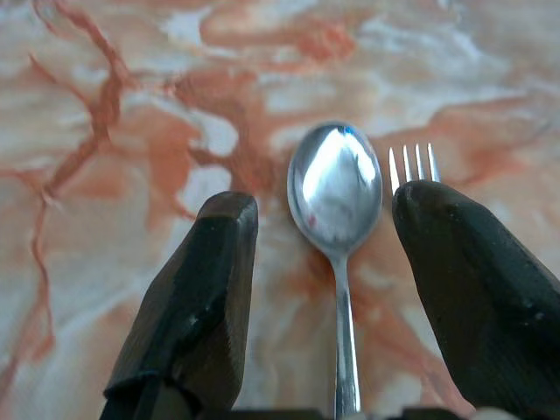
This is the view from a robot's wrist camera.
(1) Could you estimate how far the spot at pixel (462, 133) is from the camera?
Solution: 18.5 cm.
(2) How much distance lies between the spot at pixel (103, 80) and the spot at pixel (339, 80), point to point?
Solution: 13.8 cm.
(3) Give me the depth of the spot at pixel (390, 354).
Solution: 12.4 cm.
